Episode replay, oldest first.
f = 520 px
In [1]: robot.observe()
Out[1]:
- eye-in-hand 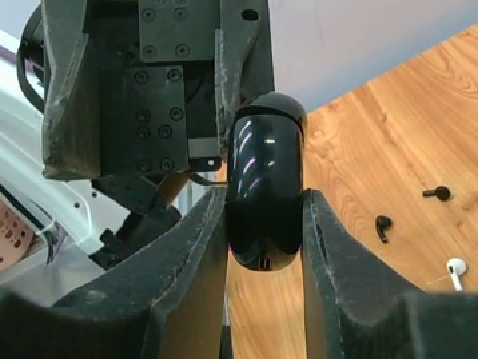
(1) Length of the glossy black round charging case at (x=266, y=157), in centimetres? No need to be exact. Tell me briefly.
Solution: Somewhere around 5 cm.
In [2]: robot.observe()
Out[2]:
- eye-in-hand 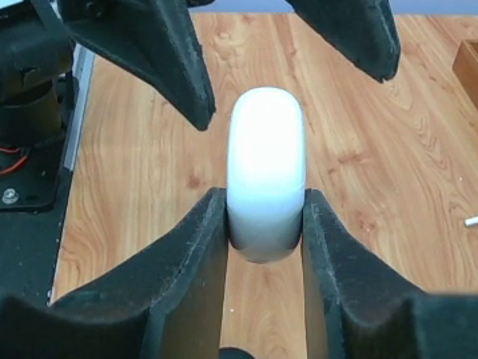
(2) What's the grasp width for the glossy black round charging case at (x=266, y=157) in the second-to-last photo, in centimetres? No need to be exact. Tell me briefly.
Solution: Somewhere near 2 cm.
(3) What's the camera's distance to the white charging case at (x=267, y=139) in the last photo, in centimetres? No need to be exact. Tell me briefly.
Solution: That's 13 cm.
